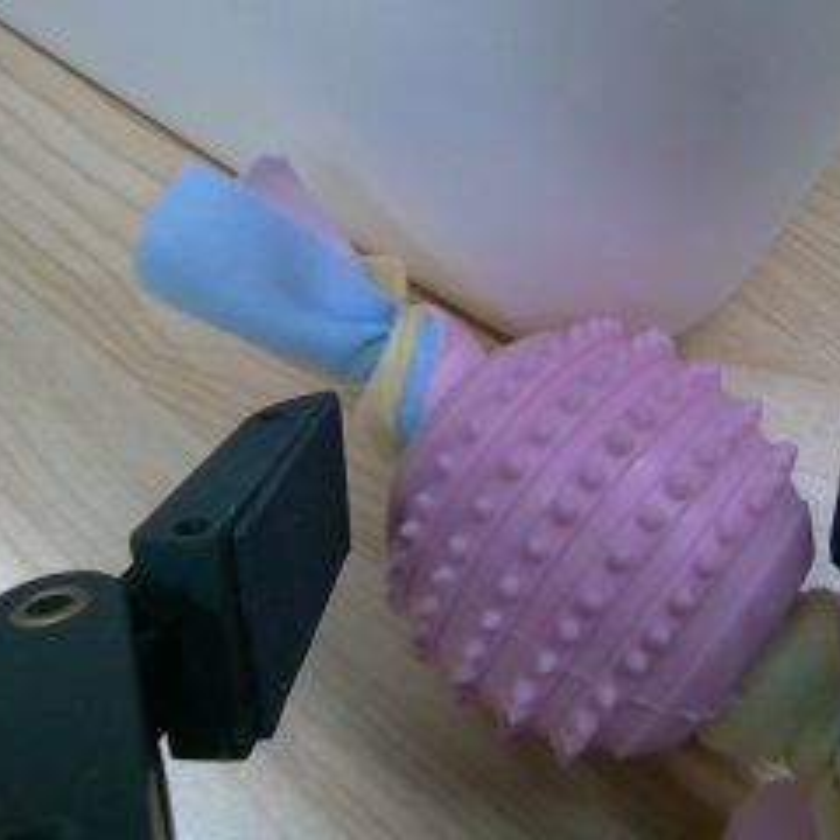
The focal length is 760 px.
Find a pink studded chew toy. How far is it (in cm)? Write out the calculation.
Position in the image: (600, 516)
Opposite edges: (417, 651), (752, 403)
Apparent size = √((752 − 417)² + (651 − 403)²) = 417 px
Real size ≈ 4.4 cm
Distance = focal length × real size / apparent size = 760 × 4.4 / 417 = 8.0 cm
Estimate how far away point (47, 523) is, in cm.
13.1
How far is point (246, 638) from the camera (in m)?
0.068
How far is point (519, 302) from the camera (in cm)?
13.2
